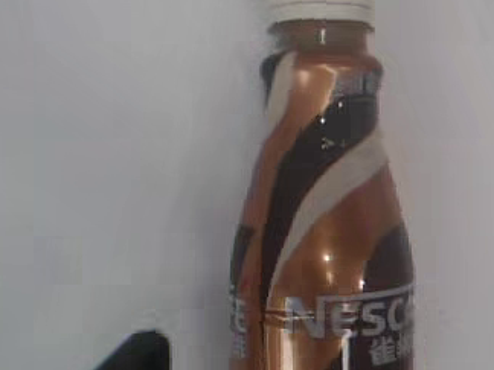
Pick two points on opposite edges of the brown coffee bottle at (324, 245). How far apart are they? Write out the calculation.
Real span ≈ 5.2 cm
Endpoints: (234, 245), (409, 245)
Apparent span = 409 - 234 = 175 px
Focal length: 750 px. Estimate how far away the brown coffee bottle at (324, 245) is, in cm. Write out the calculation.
Depth = focal length * real span / apparent span = 750 * 5.2 / 175 = 22.3 cm
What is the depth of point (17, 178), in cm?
24.0
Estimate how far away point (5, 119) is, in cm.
23.8
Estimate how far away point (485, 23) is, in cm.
26.6
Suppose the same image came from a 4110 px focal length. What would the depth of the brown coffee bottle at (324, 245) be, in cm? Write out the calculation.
Depth = focal length * real span / apparent span = 4110 * 5.2 / 175 = 122.1 cm
